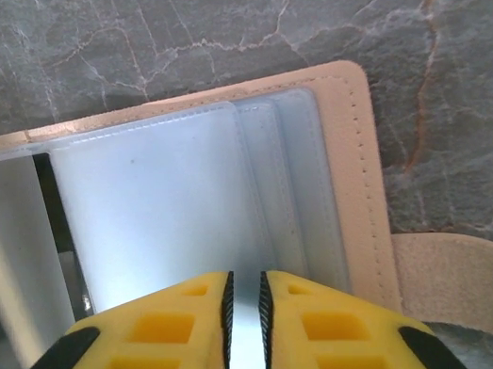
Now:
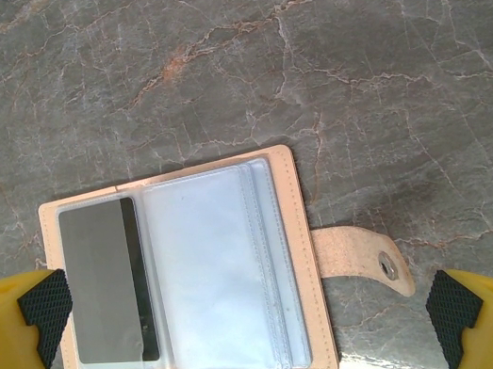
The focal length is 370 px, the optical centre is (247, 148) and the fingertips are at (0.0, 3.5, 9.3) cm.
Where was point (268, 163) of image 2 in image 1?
[314, 99]
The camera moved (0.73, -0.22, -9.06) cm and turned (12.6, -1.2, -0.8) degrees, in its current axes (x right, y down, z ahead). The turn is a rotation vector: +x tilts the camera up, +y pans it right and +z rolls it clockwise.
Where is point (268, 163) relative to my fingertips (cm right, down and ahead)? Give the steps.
Same point in image 1: (314, 99)
Lens distortion: small
Without the rotation = (314, 99) rotated by (-12.6, 1.2, 0.8) degrees = (322, 182)
Parallax in x = 322 - 268 = 54 px
Pixels from centre = 322 - 247 = 75 px
Depth = (focal length × move right - pixels from centre × move ahead) / parallax = (370 × 0.73 - 75 × (-9.06)) / 54 = (270.1 - (-679.5)) / 54 = 949.6 / 54 = 17.6 cm
Right of the camera = (x - centre x) × depth / focal length = (268 - 247) × 17.6 / 370 = 1.0 cm
Down from the camera = (y - centre y) × depth / focal length = (163 - 148) × 17.6 / 370 = 0.7 cm
Offset = (right, down, depth) - fingertips = (1.0, 0.7, 17.6) - (0.0, 3.5, 9.3) = (1.0, -2.8, 8.3) cm
Between the fingers? no
